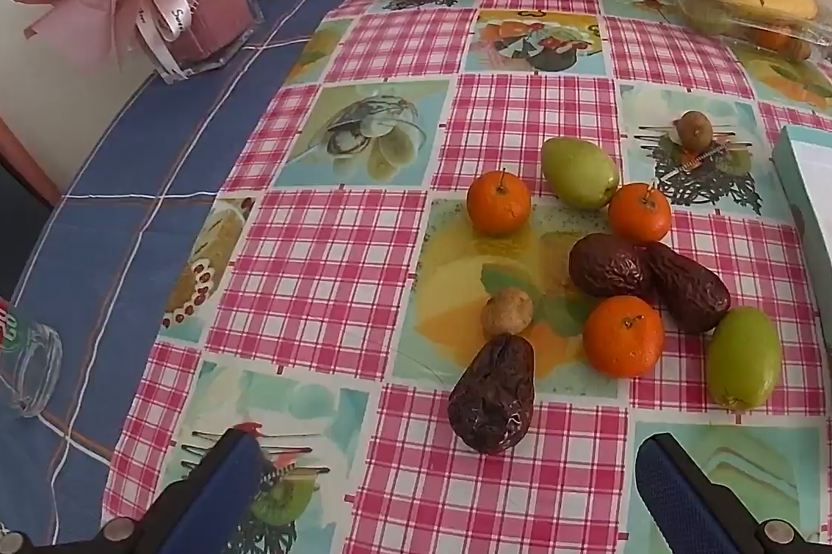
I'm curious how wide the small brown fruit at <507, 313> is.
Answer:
roughly 2.6 centimetres
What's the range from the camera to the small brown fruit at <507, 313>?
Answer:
roughly 20.8 centimetres
